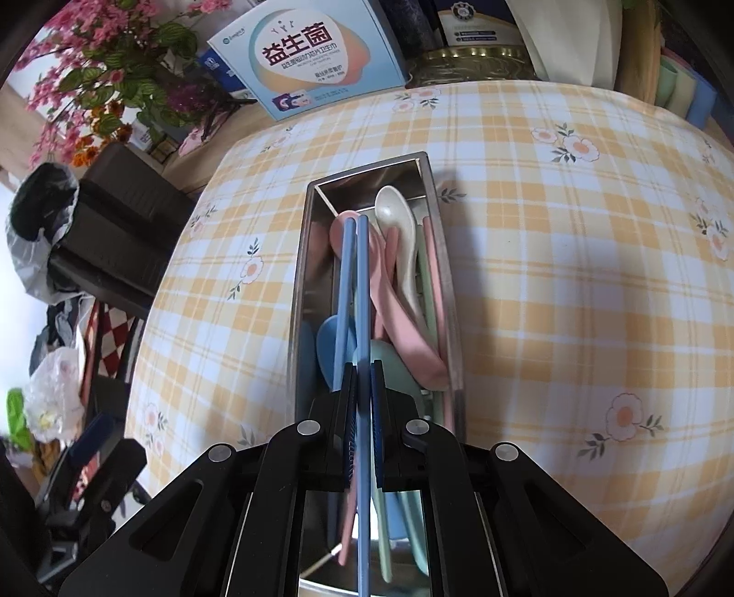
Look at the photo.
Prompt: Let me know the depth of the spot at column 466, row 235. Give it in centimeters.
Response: 19.3 centimeters

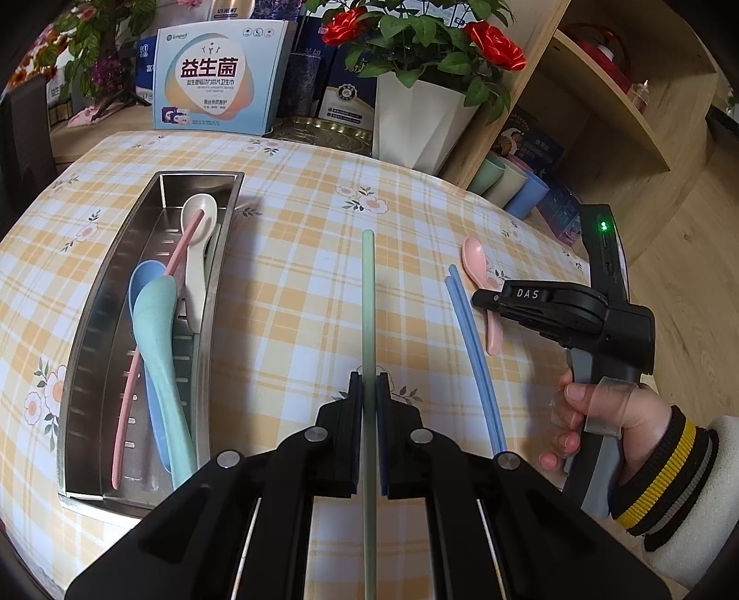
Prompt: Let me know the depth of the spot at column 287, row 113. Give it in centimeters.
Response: 50.9 centimeters

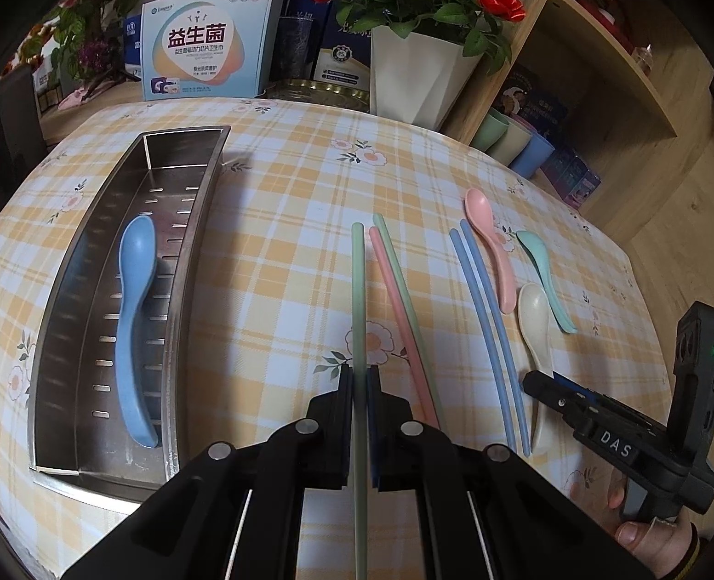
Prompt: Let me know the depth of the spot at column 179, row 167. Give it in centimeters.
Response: 22.3 centimeters

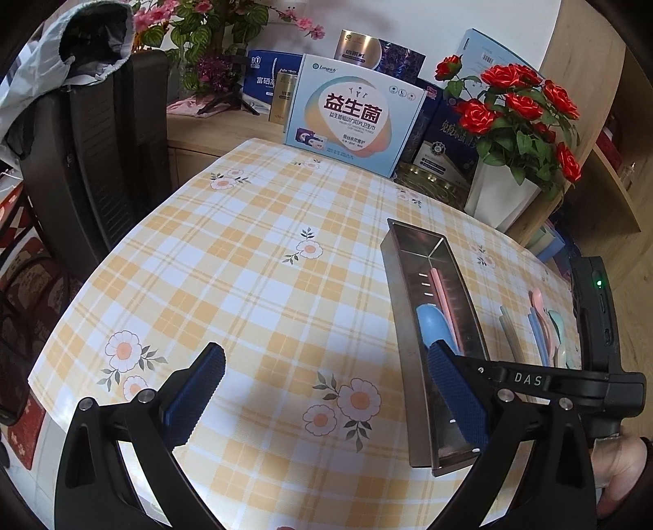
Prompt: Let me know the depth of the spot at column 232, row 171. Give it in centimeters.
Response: 37.6 centimeters

